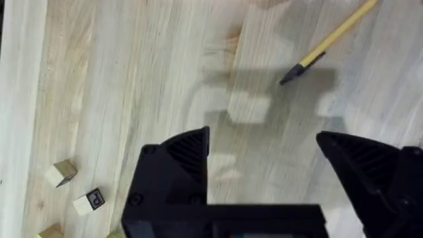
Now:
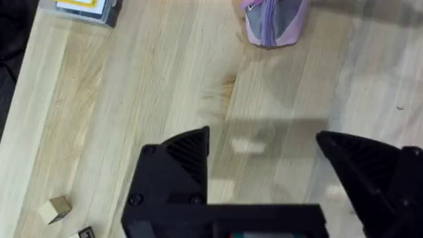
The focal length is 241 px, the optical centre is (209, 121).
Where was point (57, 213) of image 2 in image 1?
[63, 177]
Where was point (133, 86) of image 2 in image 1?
[128, 42]
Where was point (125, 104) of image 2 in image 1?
[121, 64]
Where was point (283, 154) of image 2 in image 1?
[292, 113]
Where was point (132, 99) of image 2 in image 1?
[127, 58]
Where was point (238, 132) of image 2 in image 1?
[244, 91]
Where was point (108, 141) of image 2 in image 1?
[106, 103]
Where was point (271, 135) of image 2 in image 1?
[279, 94]
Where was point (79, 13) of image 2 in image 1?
out of view
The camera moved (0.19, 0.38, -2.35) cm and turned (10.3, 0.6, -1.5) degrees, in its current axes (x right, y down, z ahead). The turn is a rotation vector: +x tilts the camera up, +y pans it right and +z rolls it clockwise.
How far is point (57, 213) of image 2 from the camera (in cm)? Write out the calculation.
Same point in image 1: (63, 177)
Lens distortion: small
Without the rotation = (63, 177) rotated by (-10.3, -0.6, 1.5) degrees = (49, 221)
Parallax in x = 49 − 57 = -8 px, too small to triangulate
Depth by eye ≈ 40.7 cm
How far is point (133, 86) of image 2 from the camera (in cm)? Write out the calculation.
Same point in image 1: (128, 42)
Lens distortion: small
Without the rotation = (128, 42) rotated by (-10.3, -0.6, 1.5) degrees = (130, 86)
Parallax in x = 130 − 133 = -3 px, too small to triangulate
Depth by eye ≈ 40.6 cm
